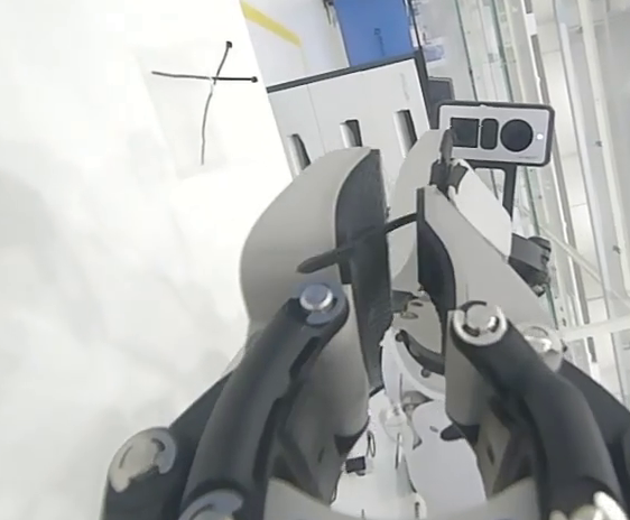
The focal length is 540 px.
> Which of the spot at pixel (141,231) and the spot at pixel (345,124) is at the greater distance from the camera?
The spot at pixel (345,124).
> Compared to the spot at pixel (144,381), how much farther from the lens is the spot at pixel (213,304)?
3.4 inches.
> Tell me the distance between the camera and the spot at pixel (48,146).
10.2 inches.
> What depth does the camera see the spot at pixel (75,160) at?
10.9 inches.
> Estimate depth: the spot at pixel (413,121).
43.0 inches.
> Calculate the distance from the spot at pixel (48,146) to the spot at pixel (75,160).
0.7 inches.
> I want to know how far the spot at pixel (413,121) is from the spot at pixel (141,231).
35.0 inches.
